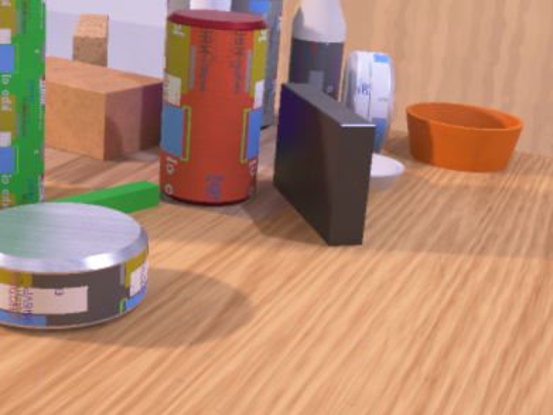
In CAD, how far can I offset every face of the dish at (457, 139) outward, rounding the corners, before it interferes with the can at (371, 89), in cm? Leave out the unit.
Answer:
1.9
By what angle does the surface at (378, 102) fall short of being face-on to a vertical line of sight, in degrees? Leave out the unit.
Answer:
77
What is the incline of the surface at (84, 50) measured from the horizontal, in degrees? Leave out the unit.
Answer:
90
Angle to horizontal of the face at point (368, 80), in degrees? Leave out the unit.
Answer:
53
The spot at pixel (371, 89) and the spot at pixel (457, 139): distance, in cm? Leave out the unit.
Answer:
8.1
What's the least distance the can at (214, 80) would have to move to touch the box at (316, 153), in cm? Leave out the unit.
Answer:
1.8
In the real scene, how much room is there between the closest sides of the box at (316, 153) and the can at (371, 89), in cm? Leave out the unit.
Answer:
8.2
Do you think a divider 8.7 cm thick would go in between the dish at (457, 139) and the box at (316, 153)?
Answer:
yes
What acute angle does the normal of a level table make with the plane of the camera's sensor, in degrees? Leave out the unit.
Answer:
19
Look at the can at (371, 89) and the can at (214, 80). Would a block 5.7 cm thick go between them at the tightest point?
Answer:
yes
